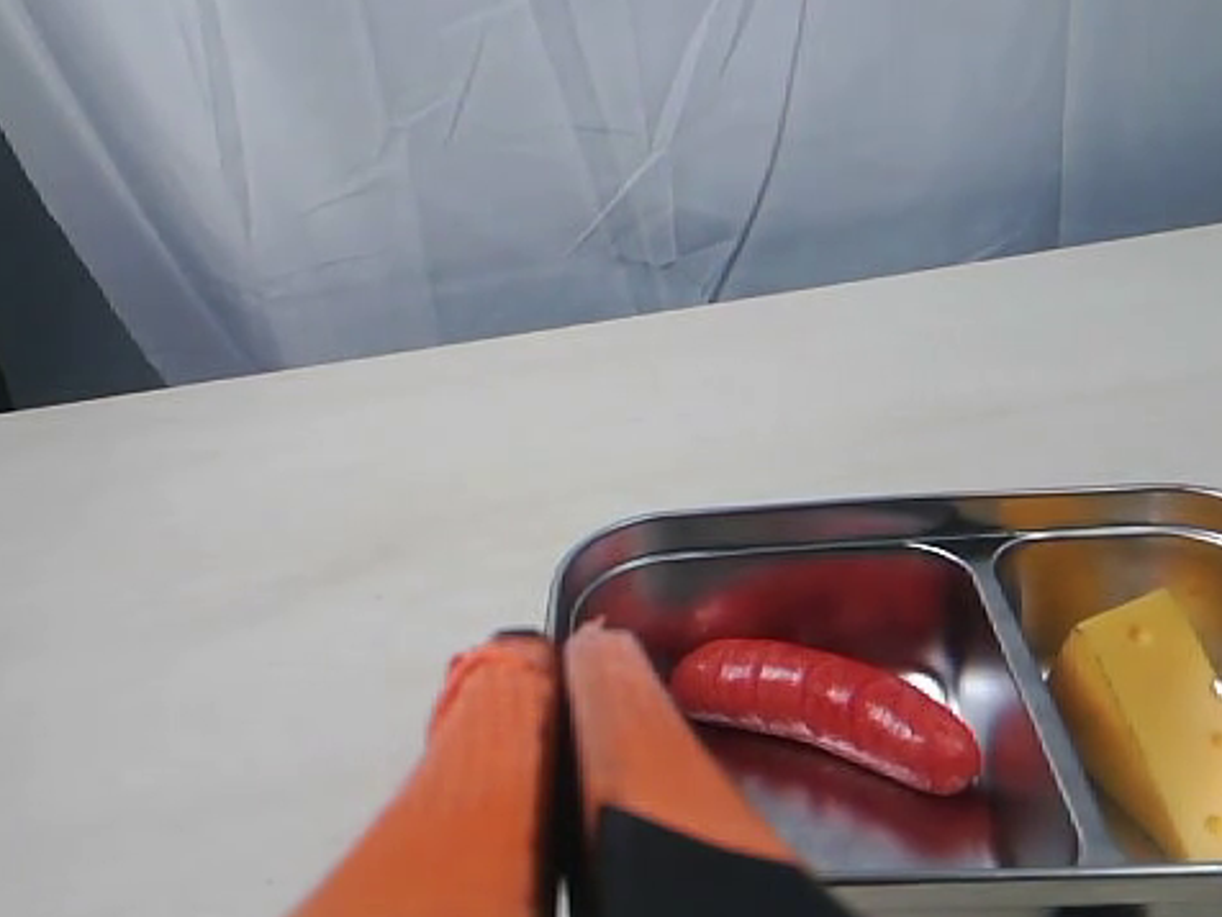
How should the sausage seen at [843, 705] be displaced, using the camera's left/right, up/down and forward/back directions, so that it sits where the lunch box seen at [974, 586] is? (Unit: meters) -> right 0.041 / up 0.035 / forward 0.005
Hey, can you tell me if the sausage is wider than 0.012 m? Return a boolean. -> true
